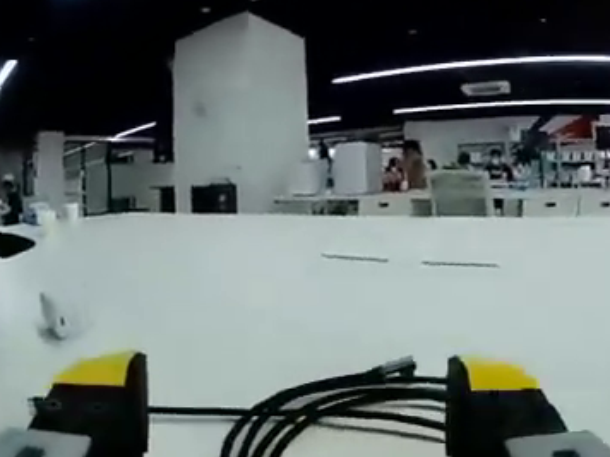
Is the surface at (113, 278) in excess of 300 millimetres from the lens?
yes
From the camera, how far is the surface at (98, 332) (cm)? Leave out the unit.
30
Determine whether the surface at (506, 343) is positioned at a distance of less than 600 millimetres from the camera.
yes
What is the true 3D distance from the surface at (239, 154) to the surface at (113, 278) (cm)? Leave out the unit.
291
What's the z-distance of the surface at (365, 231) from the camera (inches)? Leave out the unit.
36
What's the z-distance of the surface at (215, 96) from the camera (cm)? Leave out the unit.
337
